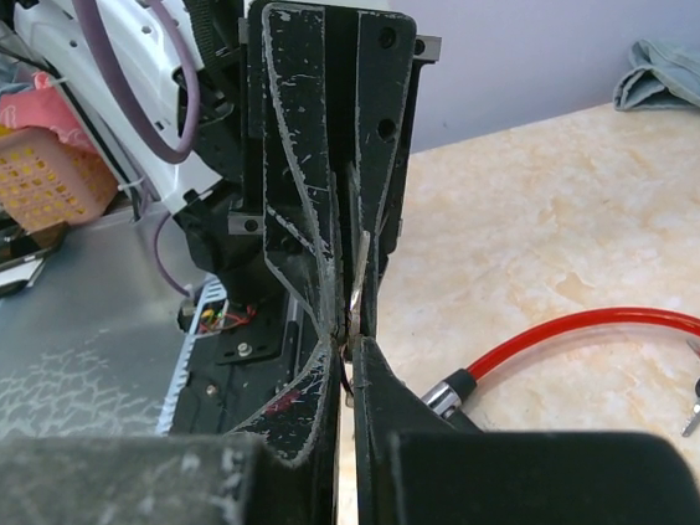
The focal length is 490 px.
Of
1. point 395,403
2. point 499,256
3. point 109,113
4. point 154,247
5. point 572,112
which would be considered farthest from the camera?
point 572,112

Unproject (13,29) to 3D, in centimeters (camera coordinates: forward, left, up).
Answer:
(41.3, 27.7, 19.2)

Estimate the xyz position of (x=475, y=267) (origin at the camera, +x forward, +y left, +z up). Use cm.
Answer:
(49.6, -13.0, -0.5)

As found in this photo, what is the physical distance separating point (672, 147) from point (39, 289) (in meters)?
0.853

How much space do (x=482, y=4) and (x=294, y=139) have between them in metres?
0.600

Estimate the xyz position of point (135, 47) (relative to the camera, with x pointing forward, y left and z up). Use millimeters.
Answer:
(330, 142, 142)

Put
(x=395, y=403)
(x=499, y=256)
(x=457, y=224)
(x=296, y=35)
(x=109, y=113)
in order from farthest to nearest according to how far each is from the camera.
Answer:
(x=457, y=224)
(x=499, y=256)
(x=109, y=113)
(x=296, y=35)
(x=395, y=403)

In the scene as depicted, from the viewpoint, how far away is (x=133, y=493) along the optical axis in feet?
0.104

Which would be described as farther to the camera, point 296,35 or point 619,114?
point 619,114

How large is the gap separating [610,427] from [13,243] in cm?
88.9

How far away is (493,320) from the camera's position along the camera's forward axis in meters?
0.438

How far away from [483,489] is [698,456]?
1.202ft

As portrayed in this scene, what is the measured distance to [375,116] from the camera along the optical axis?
6.90 inches

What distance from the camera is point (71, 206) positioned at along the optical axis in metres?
0.798

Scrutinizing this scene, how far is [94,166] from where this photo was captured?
0.803 meters

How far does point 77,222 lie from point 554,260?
0.743m

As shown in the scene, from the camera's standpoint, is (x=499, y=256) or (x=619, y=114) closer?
(x=499, y=256)

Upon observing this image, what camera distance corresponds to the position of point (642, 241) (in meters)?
0.455

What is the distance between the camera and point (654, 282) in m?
0.416

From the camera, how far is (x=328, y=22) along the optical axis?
0.584 ft

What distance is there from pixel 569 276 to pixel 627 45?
1.425 ft

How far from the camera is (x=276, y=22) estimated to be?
0.170 meters

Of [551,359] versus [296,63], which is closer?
[296,63]
